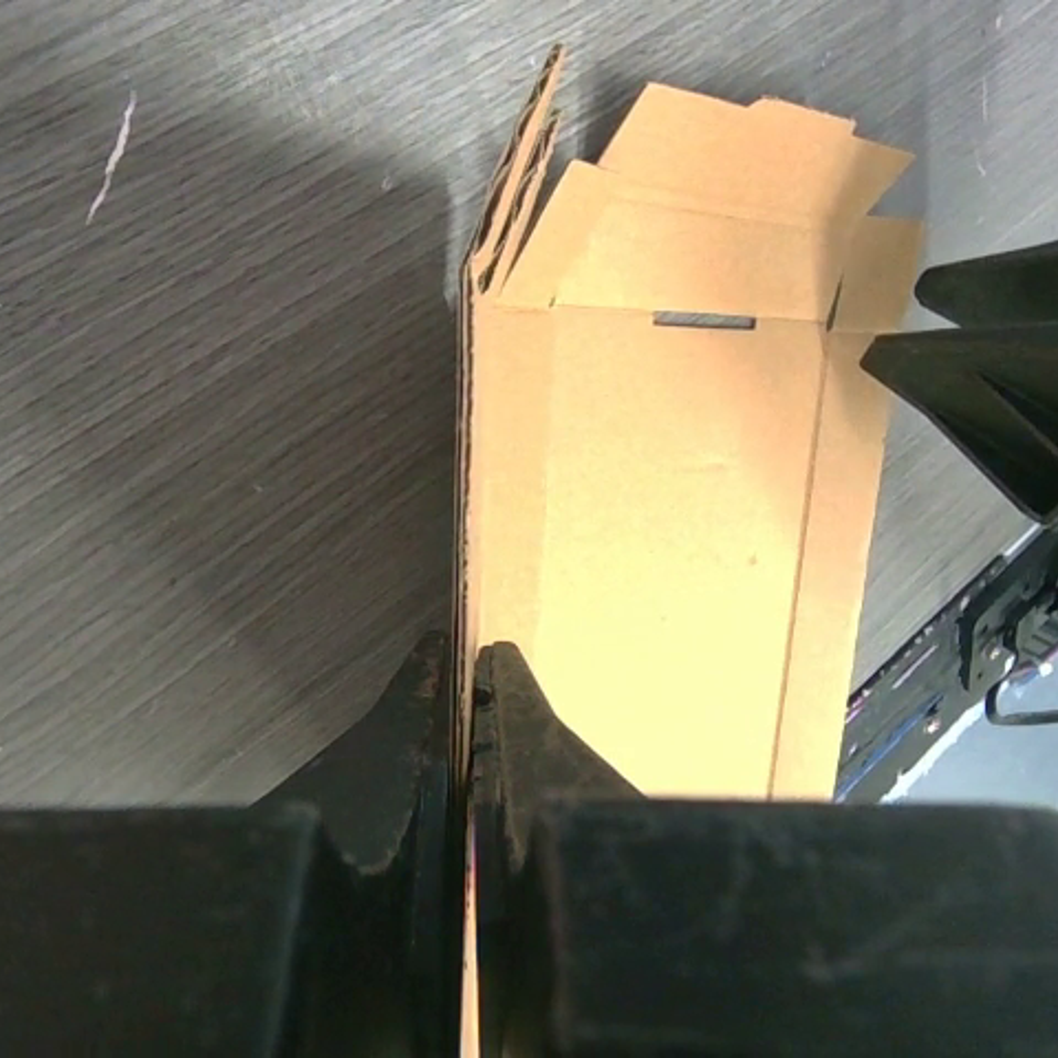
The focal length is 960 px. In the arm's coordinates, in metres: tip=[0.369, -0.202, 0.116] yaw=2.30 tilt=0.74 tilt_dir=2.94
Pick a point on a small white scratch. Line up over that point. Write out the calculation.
Small white scratch: at (115, 155)
Going straight down, the gripper lands at: (214, 458)
Error right in the picture ≈ -0.012 m
Error up in the picture ≈ 0.067 m
Picture right, in the arm's axes = (cos(yaw), sin(yaw)) = (cos(2.30), sin(2.30)) = (-0.666, 0.746)
Picture up, in the arm's axes = (-sin(yaw), cos(yaw)) = (-0.746, -0.666)
Move = error right × picture right + error up × picture up = -0.012 × (-0.666, 0.746) + 0.067 × (-0.746, -0.666) = (-0.042, -0.054) m
Goal = tip + move = (0.369, -0.202) + (-0.042, -0.054) = (0.327, -0.256) m
Length of the move = √((-0.042)² + (-0.054)²) = 0.068 m
Already lined up (within 0.02 m)? 0.068 ≥ 0.02, so no
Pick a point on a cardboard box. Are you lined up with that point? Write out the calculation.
Cardboard box: at (679, 296)
Going straight down, the gripper lands at: (214, 458)
Error right in the picture ≈ 0.144 m
Error up in the picture ≈ 0.020 m
Picture right, in the arm's axes = (cos(yaw), sin(yaw)) = (cos(2.30), sin(2.30)) = (-0.666, 0.746)
Picture up, in the arm's axes = (-sin(yaw), cos(yaw)) = (-0.746, -0.666)
Move = error right × picture right + error up × picture up = 0.144 × (-0.666, 0.746) + 0.020 × (-0.746, -0.666) = (-0.111, 0.094) m
Goal = tip + move = (0.369, -0.202) + (-0.111, 0.094) = (0.258, -0.108) m
Length of the move = √((-0.111)² + 0.094²) = 0.145 m
Lined up (within 0.02 m)? 0.145 ≥ 0.02, so no
